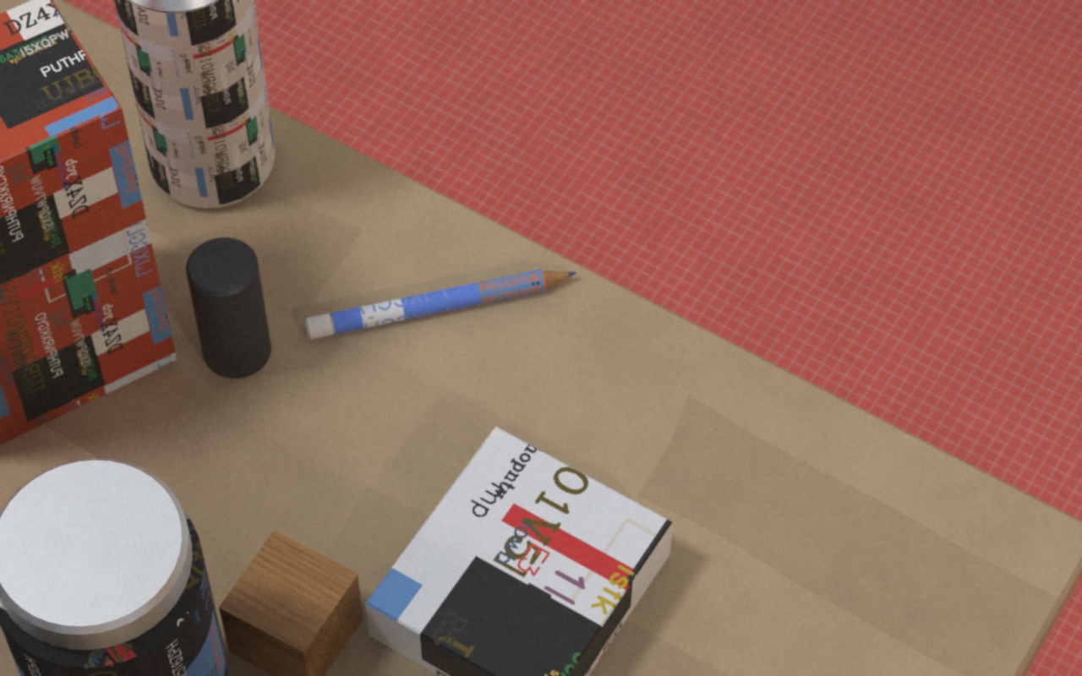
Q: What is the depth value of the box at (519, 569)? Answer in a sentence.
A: The box at (519, 569) is at a depth of 36.8 inches.
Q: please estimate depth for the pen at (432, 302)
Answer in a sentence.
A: The distance from the camera to the pen at (432, 302) is 40.2 inches.
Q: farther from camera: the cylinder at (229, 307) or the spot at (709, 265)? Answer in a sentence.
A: Between the cylinder at (229, 307) and the spot at (709, 265), the more distant from the lens is the spot at (709, 265).
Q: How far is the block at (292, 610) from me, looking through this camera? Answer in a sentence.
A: The block at (292, 610) lies at roughly 36.0 inches from the camera.
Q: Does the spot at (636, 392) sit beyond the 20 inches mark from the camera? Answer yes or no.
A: Yes.
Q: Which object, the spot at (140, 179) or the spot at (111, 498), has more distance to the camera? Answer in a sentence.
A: Measured from the camera, the farther of the spot at (140, 179) and the spot at (111, 498) is the spot at (140, 179).
